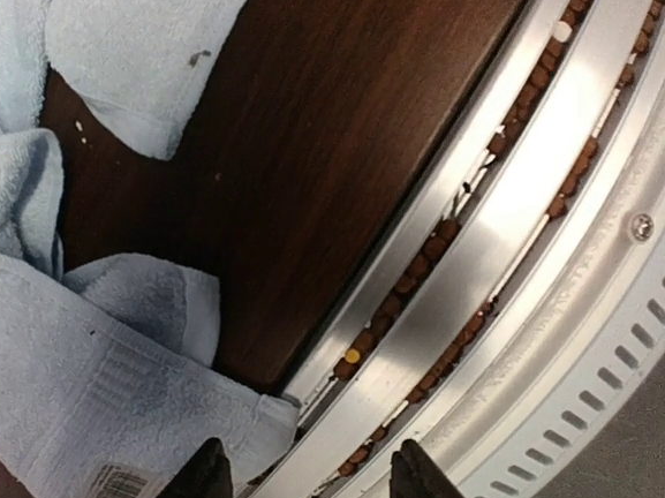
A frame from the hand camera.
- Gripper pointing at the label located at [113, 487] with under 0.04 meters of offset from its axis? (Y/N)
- N
